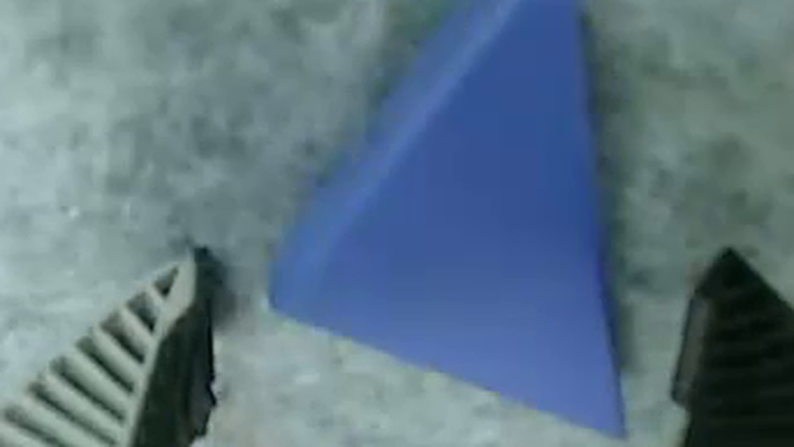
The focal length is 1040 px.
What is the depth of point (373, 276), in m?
0.116
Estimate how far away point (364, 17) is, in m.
0.107
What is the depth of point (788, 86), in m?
0.113
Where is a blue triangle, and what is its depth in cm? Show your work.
Position in the image: (445, 248)
Edge pixels: (318, 192), (592, 164)
Span in the image = sqrt((592 - 318)^2 + (192 - 164)^2) = 275 px
Real span: about 3.0 cm
Distance = focal length * real span / span in the image = 1040 * 3.0 / 275 = 11.3 cm
